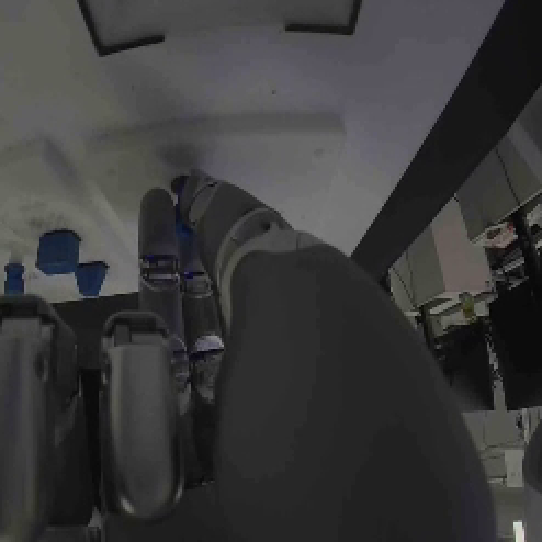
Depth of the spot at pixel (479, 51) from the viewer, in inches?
3.6 inches

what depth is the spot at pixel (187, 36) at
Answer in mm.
64 millimetres

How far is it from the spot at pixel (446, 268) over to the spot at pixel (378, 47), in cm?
145.0 centimetres

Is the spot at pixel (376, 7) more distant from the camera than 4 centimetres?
yep

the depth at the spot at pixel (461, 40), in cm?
8.7 centimetres

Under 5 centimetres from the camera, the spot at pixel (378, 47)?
nope

